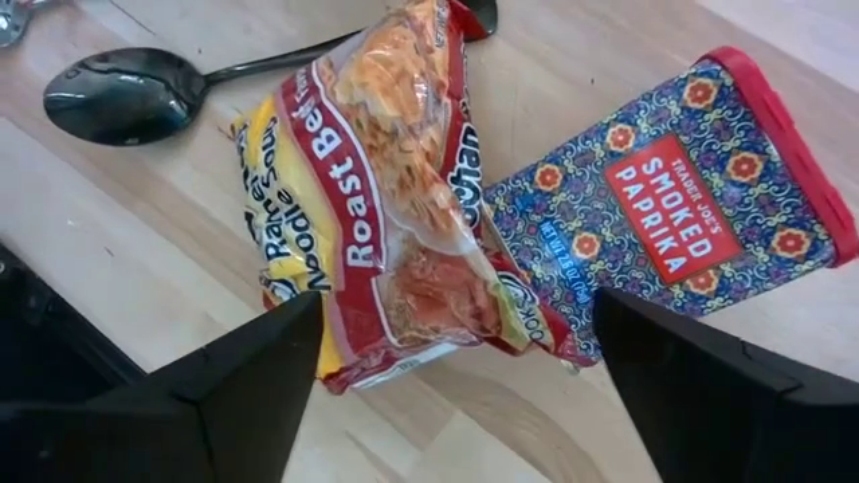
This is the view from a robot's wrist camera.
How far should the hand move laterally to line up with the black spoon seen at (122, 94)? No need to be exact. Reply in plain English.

The lateral offset of the black spoon seen at (122, 94) from the gripper fingertips is 6 inches left.

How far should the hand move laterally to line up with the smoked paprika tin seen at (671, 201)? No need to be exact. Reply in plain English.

The lateral offset of the smoked paprika tin seen at (671, 201) from the gripper fingertips is 2 inches right.

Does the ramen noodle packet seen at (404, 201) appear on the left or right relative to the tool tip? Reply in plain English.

For alignment with the ramen noodle packet seen at (404, 201), the direction of travel is left.

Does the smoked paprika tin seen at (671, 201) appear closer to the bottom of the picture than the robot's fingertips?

No.

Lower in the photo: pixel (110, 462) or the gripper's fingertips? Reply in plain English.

In the photo, pixel (110, 462) appears lower than the gripper's fingertips.

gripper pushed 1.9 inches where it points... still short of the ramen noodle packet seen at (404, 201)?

no

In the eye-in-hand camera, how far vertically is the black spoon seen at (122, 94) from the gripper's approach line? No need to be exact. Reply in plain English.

Relative to where the jaws point in the wrist view, the black spoon seen at (122, 94) is 2 inches up.

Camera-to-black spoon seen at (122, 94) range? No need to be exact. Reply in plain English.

The distance from the camera to the black spoon seen at (122, 94) comes out to 8 inches.

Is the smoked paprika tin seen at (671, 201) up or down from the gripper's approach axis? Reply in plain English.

In the gripper frame, the vertical direction toward the smoked paprika tin seen at (671, 201) is up.

